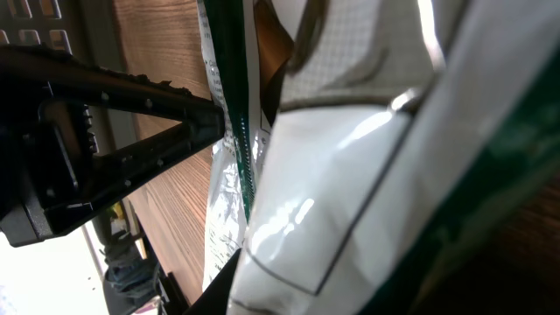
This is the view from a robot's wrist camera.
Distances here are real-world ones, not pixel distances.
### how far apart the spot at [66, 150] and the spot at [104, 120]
Around 266 mm.

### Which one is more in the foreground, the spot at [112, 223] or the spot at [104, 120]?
The spot at [104, 120].

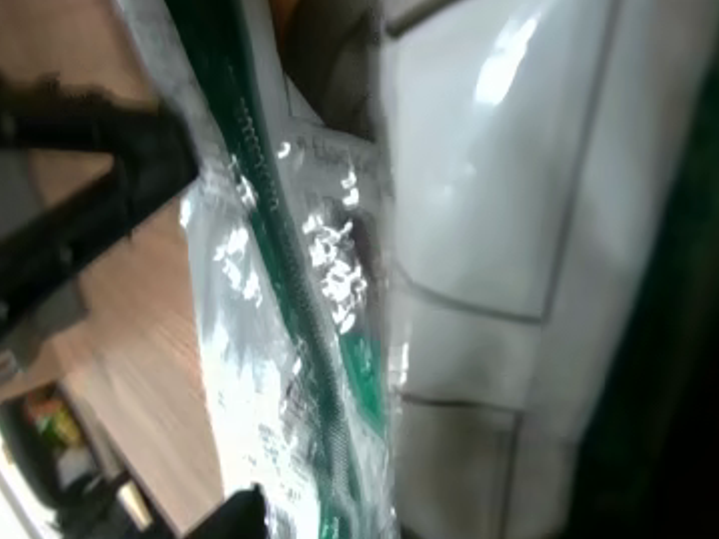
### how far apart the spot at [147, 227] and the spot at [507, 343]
Around 174 mm.

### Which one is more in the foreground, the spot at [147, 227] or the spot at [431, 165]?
The spot at [431, 165].

